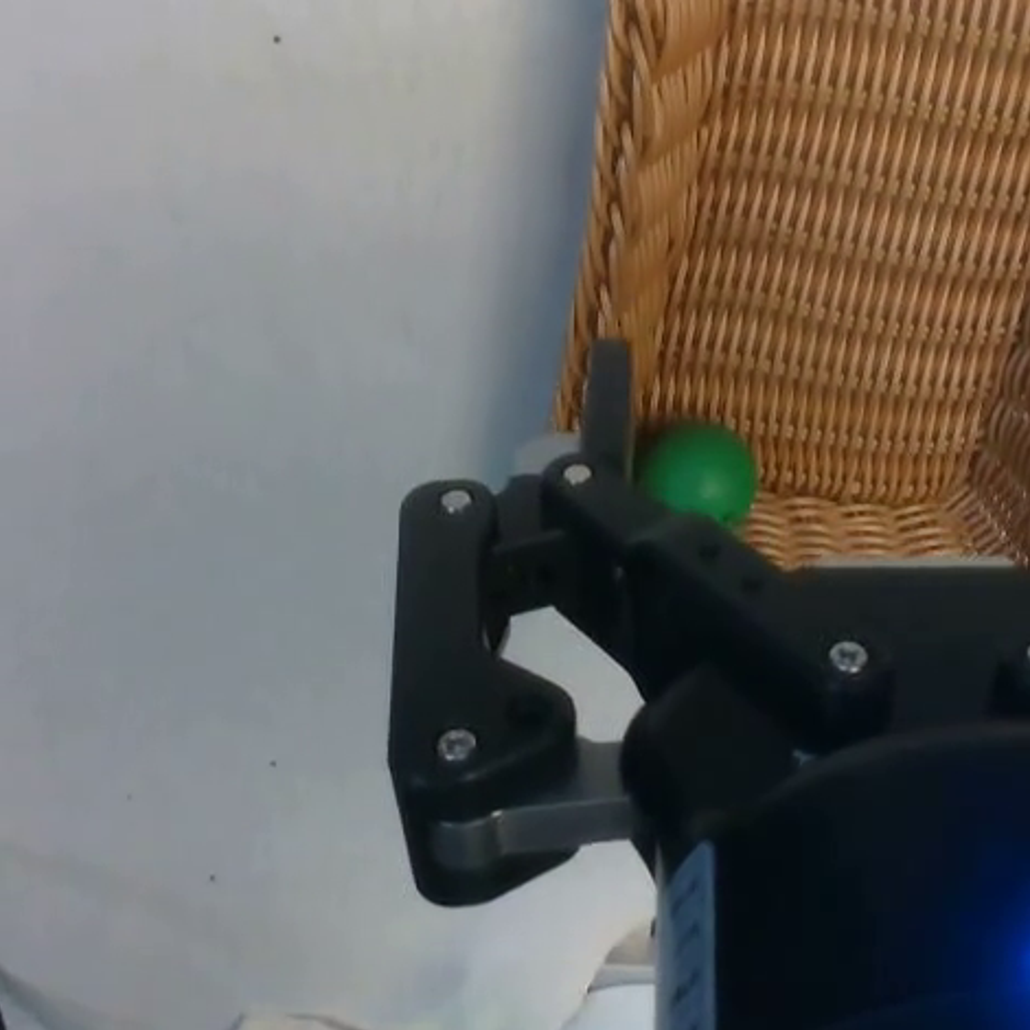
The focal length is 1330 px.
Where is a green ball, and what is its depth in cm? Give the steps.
Pixel: (700, 465)
Endpoints: (648, 453), (755, 485)
Size in pixels = sqrt((755 - 648)**2 + (485 - 453)**2) = 112 px
Actual size ~ 4.1 cm
Depth = focal length * actual size / size in pixels = 1330 * 4.1 / 112 = 48.7 cm
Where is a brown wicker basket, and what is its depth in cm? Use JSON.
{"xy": [884, 220], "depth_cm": 45.1}
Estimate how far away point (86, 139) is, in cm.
44.4
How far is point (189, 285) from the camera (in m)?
0.474
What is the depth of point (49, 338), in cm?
48.5
